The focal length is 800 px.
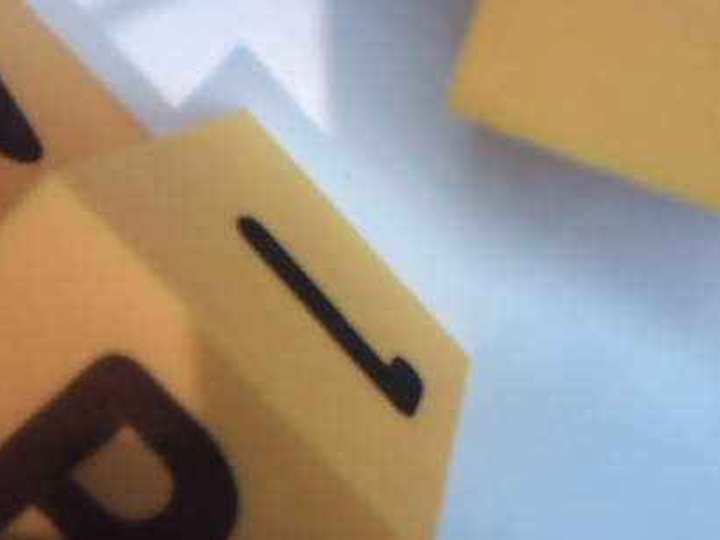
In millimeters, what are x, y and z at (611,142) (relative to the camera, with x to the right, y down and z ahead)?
(20, -10, 64)

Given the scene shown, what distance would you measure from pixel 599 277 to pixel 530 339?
0.01m

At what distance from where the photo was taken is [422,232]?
4.76 inches

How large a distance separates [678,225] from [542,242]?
19 millimetres

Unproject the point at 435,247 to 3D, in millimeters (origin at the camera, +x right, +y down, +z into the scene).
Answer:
(11, -3, 121)

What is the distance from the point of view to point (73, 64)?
4.75 inches

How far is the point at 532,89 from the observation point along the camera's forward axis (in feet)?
0.21

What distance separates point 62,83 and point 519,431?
0.09 meters

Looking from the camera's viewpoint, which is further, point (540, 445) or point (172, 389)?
point (540, 445)

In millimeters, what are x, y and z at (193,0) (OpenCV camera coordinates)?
(-23, -38, 117)

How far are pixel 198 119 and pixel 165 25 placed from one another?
0.01 meters

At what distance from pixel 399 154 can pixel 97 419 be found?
0.196 ft

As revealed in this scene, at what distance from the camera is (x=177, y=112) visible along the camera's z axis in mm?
123

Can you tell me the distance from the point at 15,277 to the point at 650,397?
0.299 feet

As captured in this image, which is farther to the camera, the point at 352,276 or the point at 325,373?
the point at 352,276

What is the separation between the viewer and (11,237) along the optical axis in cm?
7.3

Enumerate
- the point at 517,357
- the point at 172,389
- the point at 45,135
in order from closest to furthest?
the point at 172,389
the point at 45,135
the point at 517,357

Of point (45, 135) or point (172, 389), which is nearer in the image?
point (172, 389)

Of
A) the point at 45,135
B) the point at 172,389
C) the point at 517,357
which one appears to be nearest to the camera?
the point at 172,389

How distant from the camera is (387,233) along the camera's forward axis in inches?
4.80

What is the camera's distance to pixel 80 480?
0.08 m

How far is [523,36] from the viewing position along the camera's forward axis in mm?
63

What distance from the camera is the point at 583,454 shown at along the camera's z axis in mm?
127
